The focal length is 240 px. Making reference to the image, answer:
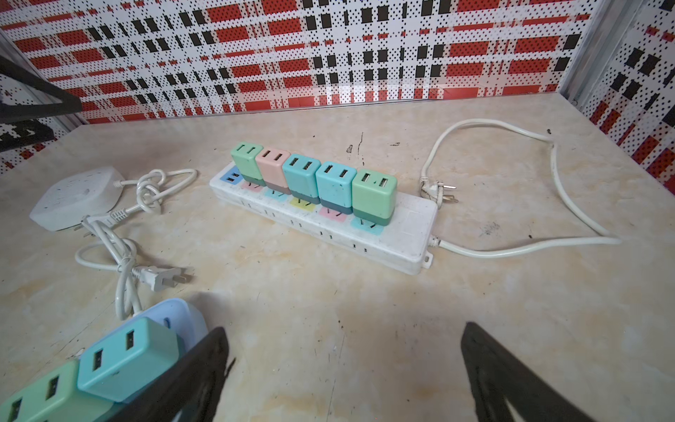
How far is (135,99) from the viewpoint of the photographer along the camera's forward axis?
2.018 feet

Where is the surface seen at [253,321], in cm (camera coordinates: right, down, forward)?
(-8.4, 10.4, 23.1)

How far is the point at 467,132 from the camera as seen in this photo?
0.394 m

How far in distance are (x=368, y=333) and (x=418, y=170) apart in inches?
8.86

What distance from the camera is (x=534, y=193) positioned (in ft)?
0.957

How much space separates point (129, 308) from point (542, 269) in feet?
1.389

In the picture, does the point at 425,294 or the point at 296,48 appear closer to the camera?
the point at 425,294

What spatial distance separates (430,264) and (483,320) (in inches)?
2.46

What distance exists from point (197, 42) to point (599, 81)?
80.0cm

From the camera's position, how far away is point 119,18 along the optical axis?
1.611ft

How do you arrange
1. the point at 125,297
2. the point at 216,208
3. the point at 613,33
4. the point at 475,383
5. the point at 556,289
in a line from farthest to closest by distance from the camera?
1. the point at 613,33
2. the point at 216,208
3. the point at 125,297
4. the point at 556,289
5. the point at 475,383

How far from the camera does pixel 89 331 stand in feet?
0.807

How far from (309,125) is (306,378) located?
1.318ft

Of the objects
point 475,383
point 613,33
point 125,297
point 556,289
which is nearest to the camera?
point 475,383

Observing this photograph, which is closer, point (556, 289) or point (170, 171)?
point (556, 289)

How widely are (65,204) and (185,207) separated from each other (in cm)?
16.8

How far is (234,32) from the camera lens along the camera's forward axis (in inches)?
19.46

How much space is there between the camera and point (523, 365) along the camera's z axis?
0.074 meters

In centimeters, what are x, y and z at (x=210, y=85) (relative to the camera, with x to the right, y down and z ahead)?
(-31.8, -27.8, 57.8)

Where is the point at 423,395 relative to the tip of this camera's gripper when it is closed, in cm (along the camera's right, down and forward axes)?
(6.3, 8.2, 8.3)

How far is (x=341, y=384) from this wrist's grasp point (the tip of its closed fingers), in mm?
125

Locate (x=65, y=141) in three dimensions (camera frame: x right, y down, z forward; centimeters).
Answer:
(-66.2, -14.9, 56.7)

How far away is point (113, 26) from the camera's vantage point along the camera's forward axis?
1.649ft

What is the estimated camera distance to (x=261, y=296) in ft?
0.810

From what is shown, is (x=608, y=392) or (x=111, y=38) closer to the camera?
(x=608, y=392)

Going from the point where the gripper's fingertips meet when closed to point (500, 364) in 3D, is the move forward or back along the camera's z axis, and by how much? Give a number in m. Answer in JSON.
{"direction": "back", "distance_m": 0.019}

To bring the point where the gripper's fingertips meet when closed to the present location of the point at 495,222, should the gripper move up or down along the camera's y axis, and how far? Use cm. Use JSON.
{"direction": "up", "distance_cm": 3.4}
